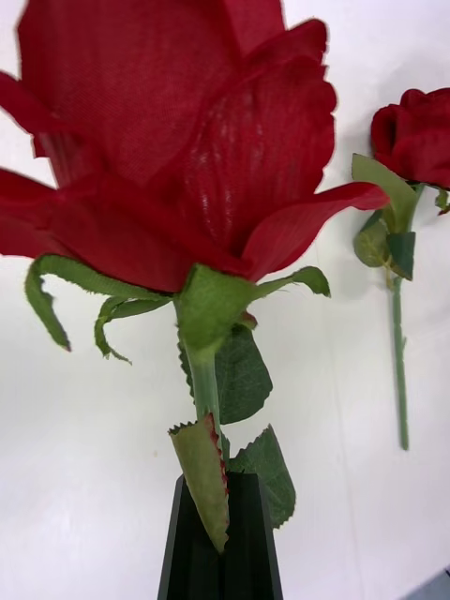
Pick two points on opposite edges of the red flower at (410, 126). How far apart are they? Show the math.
Real span ≈ 6.1 cm
Edges: (410, 89), (410, 179)
Apparent span = 179 - 89 = 90 px
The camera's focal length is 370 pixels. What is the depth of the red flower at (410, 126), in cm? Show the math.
Depth = focal length * real span / apparent span = 370 * 6.1 / 90 = 25.1 cm
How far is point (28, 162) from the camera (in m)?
0.21
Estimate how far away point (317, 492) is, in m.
0.33
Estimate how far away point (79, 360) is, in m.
0.24
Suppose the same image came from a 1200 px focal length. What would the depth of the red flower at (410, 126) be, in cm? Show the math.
Depth = focal length * real span / apparent span = 1200 * 6.1 / 90 = 81.3 cm
